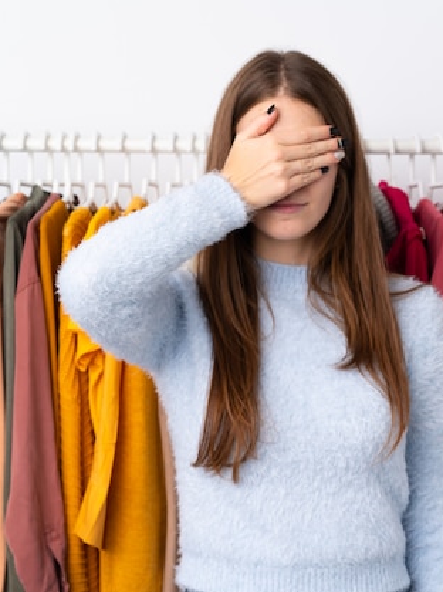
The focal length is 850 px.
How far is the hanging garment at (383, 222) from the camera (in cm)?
165.3
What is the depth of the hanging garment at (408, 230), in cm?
160.8
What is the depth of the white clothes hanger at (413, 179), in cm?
177.5
